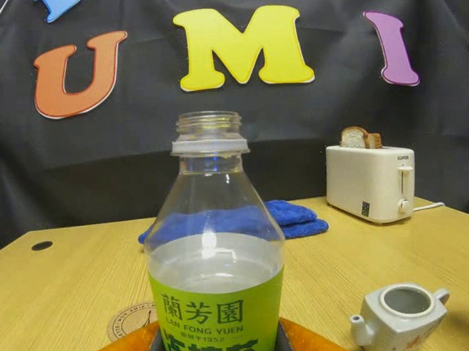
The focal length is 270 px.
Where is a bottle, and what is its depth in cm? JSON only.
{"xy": [214, 240], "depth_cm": 8.8}
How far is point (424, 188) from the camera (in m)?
0.61
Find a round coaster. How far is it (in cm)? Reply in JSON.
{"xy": [137, 315], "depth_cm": 24.9}
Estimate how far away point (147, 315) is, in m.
0.25
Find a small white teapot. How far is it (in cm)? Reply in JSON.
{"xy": [396, 336], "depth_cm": 12.1}
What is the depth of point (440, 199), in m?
0.60
